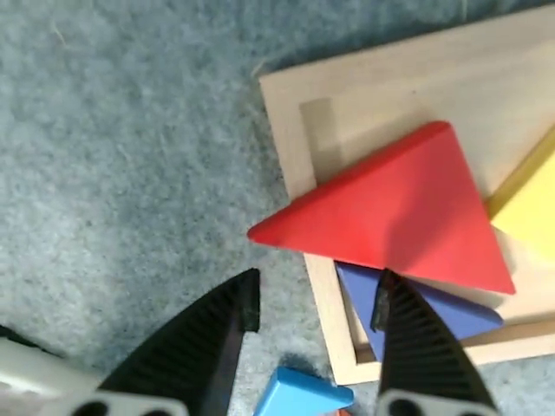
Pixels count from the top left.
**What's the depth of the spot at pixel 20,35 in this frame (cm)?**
11.4cm

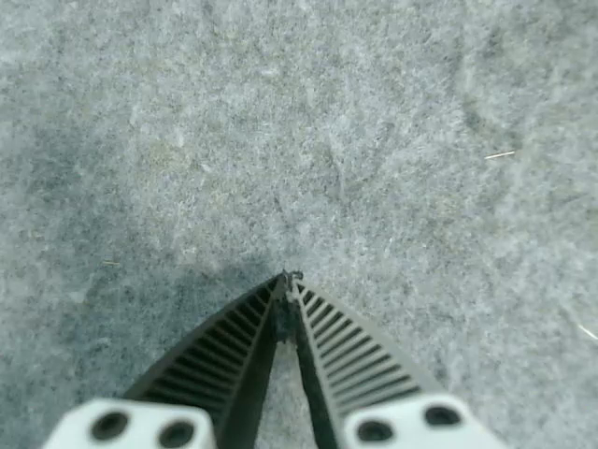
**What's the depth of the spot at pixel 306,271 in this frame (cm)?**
14.0cm

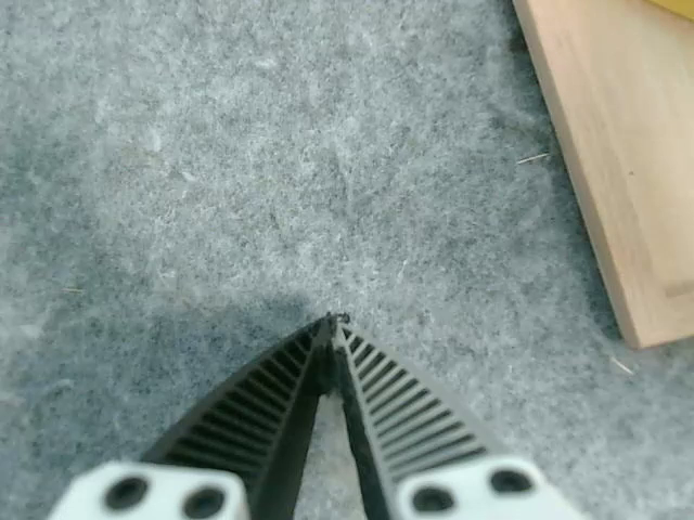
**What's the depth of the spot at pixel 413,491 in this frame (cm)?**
6.9cm

